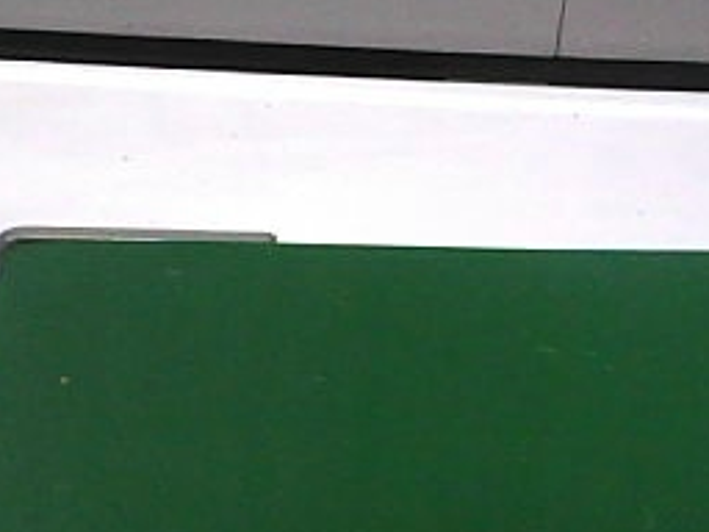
The point at (15, 34) is how far from the camera? Answer in meters. Number only.
0.586

Given the point at (499, 461) and the point at (217, 4), return the one farther from the camera.
point at (217, 4)

What's the z-distance of the point at (339, 189) from the camera? Answer in meters. Number only.
0.527

Measure the straight-line distance from the point at (499, 461) to the point at (552, 450). Answer in meters. Number only.
0.014

